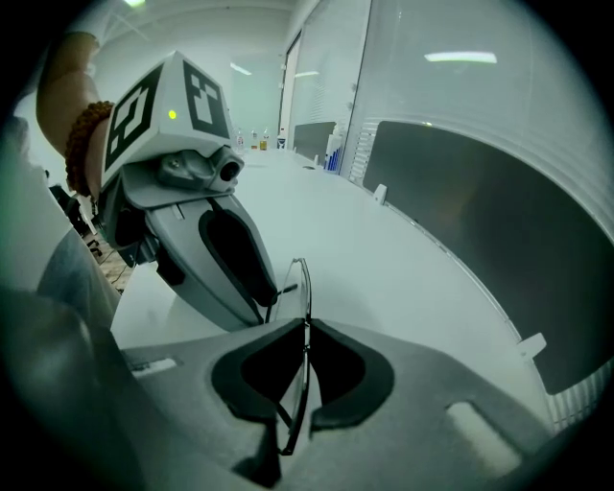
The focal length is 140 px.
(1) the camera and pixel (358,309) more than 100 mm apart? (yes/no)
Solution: Yes
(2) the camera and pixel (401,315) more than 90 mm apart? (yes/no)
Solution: Yes
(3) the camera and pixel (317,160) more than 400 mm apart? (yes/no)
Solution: Yes
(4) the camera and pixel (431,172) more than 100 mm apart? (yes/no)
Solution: Yes
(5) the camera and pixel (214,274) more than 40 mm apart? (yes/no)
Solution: Yes
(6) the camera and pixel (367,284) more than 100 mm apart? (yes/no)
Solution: Yes
